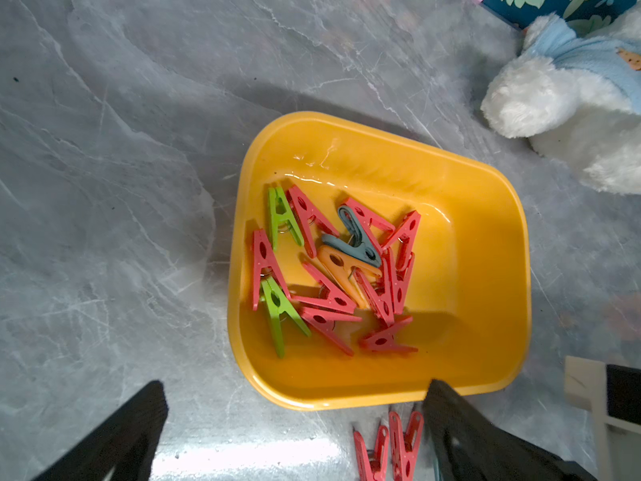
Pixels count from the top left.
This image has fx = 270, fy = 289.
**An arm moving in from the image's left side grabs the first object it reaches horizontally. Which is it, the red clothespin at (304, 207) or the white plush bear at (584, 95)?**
the red clothespin

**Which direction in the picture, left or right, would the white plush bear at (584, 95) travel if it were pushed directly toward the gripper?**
left

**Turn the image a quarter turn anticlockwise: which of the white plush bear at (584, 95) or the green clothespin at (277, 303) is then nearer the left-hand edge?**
the white plush bear

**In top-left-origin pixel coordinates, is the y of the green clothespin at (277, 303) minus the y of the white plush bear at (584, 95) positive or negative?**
positive

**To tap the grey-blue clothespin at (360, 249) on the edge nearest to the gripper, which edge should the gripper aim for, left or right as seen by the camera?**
left

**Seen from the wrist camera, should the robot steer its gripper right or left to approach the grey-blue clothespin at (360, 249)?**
right

